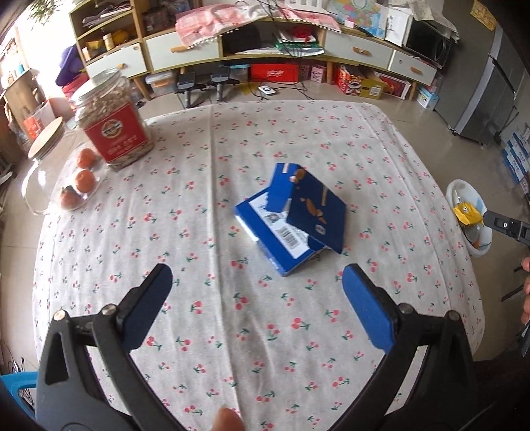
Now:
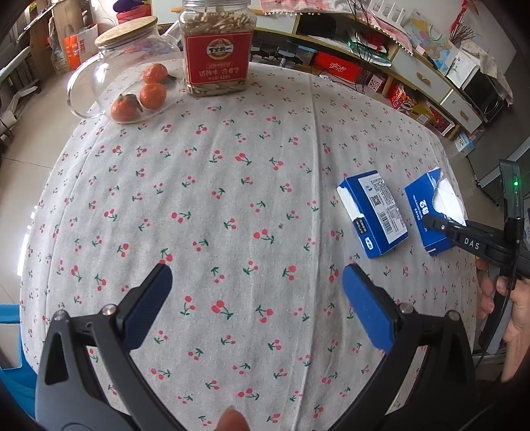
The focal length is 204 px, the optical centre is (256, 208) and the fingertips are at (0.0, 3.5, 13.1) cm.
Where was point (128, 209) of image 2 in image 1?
[85, 278]
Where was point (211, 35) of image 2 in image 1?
[100, 121]
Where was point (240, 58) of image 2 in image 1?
[132, 127]
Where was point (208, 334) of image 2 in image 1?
[149, 362]
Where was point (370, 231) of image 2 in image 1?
[269, 252]
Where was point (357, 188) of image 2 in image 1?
[249, 212]
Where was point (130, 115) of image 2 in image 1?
[73, 203]
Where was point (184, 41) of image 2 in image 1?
[85, 133]
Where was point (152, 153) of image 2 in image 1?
[92, 232]
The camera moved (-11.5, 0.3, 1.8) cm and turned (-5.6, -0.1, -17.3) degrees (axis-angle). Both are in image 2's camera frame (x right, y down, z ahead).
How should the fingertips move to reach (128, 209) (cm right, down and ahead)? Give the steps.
Match in image 1: (85, 278)
Lens distortion: too large to triangulate
Depth ≈ 17.7 cm
Right of the camera ≈ -12.9 cm
Down from the camera ≈ 0.1 cm
From the fingertips = (right, down, depth) - fingertips = (-12.9, 0.1, 17.7) - (0.0, 3.5, 13.1) = (-12.9, -3.4, 4.6) cm
If I closed now, would that point be between the fingertips? no
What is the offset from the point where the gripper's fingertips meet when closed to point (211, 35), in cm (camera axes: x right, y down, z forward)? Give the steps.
Match in image 1: (100, 121)
Lens distortion: too large to triangulate
Depth ≈ 16.8 cm
Right of the camera ≈ -5.2 cm
Down from the camera ≈ -20.0 cm
From the fingertips = (right, down, depth) - fingertips = (-5.2, -20.0, 16.8) - (0.0, 3.5, 13.1) = (-5.2, -23.5, 3.7) cm
If I closed now, would that point be between the fingertips? no
